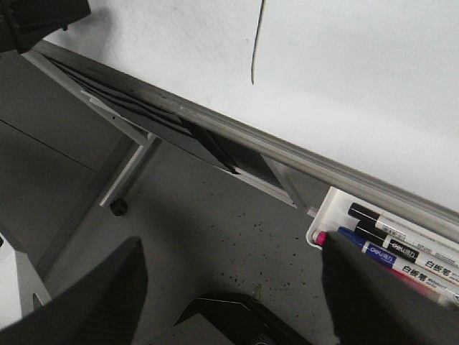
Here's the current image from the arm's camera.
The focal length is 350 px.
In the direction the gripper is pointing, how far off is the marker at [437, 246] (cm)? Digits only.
19.5
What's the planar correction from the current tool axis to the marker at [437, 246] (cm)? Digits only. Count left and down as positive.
[-20.3, 12.5]
